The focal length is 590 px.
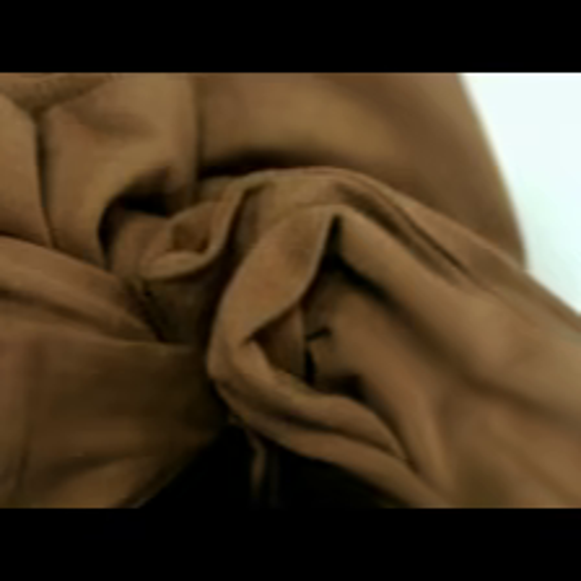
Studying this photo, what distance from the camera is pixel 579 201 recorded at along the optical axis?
0.568ft
